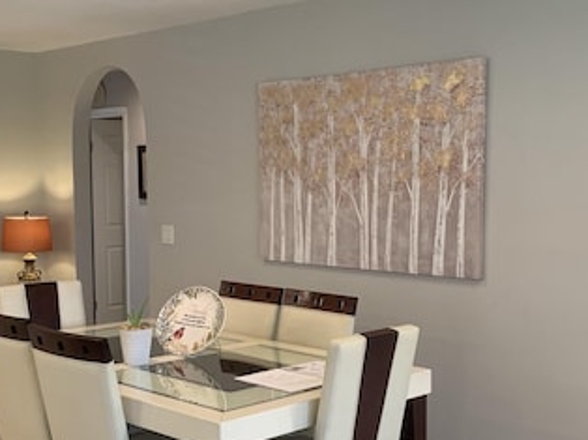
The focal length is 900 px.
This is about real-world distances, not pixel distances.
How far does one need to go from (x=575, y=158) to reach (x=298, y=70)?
5.36ft

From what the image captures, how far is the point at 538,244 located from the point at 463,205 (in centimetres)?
39

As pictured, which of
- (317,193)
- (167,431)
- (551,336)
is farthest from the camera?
(317,193)

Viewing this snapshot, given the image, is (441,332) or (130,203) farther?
(130,203)

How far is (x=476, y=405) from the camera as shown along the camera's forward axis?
13.2ft

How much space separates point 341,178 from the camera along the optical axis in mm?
4480

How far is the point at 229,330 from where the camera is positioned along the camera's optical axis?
13.7 feet

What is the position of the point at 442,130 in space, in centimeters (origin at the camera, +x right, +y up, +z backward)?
(67, 40, -407)

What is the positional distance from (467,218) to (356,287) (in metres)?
0.77

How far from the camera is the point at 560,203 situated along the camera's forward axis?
3701 millimetres

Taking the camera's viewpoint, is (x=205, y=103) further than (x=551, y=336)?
Yes

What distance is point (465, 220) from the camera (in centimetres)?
399

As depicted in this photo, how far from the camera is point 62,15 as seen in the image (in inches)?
202

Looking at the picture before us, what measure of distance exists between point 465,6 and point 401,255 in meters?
1.16

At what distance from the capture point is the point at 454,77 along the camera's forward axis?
13.1ft

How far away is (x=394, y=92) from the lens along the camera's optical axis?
13.9 feet

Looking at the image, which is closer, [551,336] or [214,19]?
[551,336]

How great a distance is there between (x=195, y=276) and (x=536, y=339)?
2322 millimetres

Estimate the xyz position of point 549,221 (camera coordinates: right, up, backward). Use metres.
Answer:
(1.07, -0.01, -3.74)

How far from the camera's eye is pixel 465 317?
13.3 ft

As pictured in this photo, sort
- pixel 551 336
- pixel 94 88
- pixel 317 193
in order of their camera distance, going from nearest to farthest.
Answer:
pixel 551 336 < pixel 317 193 < pixel 94 88

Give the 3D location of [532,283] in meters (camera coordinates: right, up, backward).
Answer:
(1.02, -0.27, -3.80)

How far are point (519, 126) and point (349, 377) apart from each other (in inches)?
62.5
